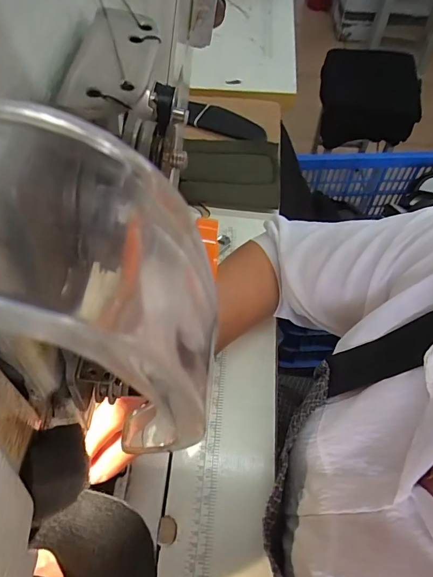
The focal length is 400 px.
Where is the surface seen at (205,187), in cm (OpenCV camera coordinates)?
(-1.6, -15.2, 61.3)

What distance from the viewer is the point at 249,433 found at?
436mm

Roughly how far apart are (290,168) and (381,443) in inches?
23.80

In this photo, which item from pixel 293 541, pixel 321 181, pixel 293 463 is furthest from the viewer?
pixel 321 181

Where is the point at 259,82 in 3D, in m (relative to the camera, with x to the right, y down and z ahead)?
(0.086, -0.413, 0.818)

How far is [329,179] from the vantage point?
974 millimetres

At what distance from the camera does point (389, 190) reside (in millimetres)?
1015

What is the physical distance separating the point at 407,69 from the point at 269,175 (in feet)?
3.314

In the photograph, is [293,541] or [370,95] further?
[370,95]

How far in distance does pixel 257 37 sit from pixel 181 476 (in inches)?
32.43

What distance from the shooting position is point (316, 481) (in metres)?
0.311

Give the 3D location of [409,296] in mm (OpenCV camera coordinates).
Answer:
(142, 6, 292)

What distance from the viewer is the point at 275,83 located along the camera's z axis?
2.772ft

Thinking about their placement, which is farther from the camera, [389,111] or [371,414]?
[389,111]

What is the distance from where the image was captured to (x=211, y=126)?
0.677 meters

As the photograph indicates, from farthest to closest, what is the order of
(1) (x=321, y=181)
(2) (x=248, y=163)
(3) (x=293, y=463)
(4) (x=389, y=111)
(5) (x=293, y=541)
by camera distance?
(4) (x=389, y=111)
(1) (x=321, y=181)
(2) (x=248, y=163)
(3) (x=293, y=463)
(5) (x=293, y=541)

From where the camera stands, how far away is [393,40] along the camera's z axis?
194.9 centimetres

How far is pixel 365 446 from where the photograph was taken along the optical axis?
28.5cm

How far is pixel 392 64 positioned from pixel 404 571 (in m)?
1.459

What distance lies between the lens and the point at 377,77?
4.249 feet

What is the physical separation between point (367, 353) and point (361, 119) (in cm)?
120.9

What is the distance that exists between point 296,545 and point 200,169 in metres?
0.499

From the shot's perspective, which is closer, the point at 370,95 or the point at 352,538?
the point at 352,538
